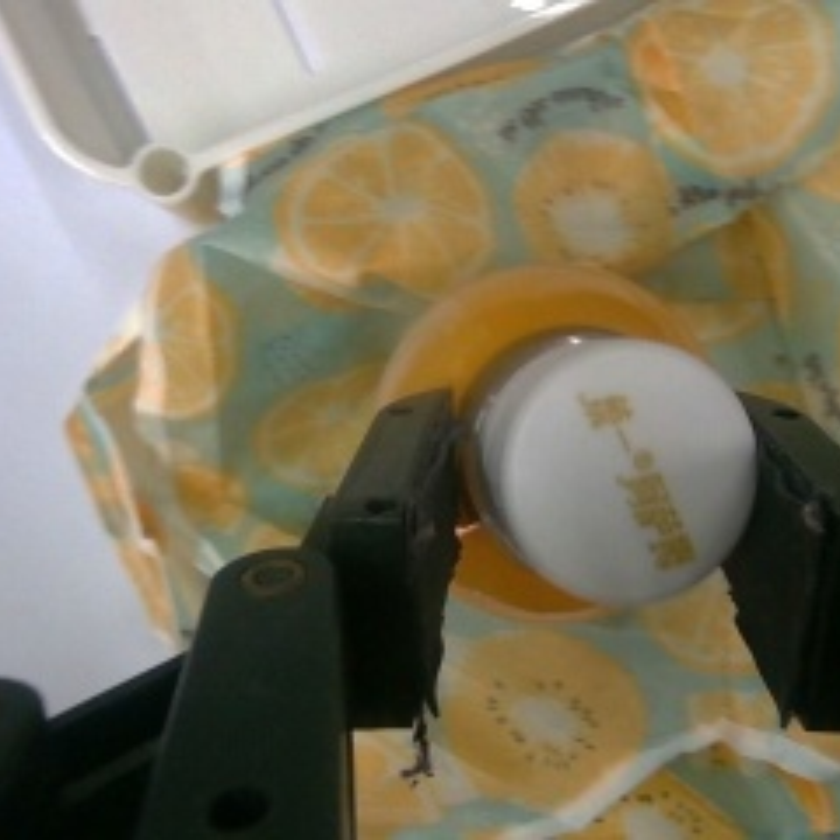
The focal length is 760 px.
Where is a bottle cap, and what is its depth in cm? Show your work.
Position in the image: (617, 446)
Edges: (477, 470), (754, 470)
Size in the image = 754 − 477 = 277 px
Actual size ≈ 3.3 cm
Depth = focal length × actual size ÷ size in the image = 760 × 3.3 ÷ 277 = 9.1 cm
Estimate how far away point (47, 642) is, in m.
0.232
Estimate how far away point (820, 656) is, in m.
0.079
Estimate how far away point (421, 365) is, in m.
0.124
